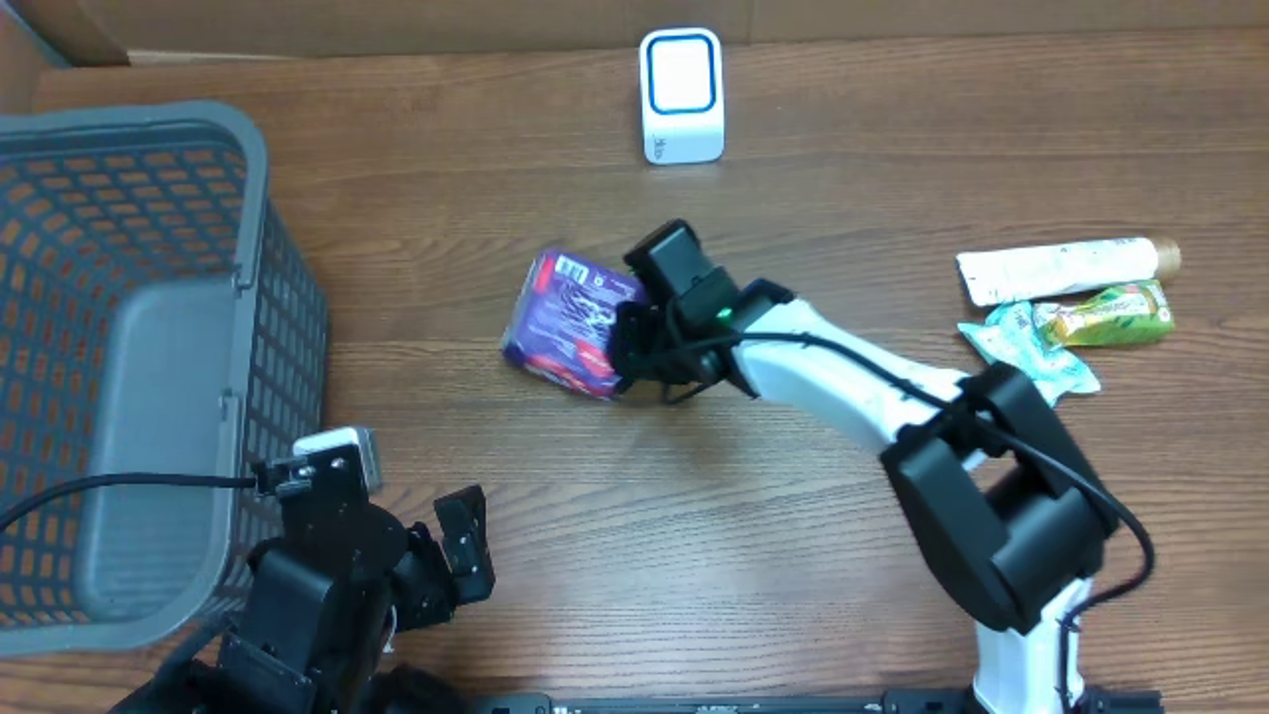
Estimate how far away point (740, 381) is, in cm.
68.1
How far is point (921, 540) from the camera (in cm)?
51.8
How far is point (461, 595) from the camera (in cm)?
56.2
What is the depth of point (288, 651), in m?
0.409
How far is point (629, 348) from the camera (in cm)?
81.6
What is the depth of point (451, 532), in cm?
55.6
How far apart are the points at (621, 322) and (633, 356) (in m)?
0.032
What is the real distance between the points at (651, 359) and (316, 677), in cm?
45.9
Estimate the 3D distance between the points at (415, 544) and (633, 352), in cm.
33.4
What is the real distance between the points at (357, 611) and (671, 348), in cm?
41.2
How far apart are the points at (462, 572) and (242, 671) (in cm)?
15.8
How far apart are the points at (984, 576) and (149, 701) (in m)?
0.404
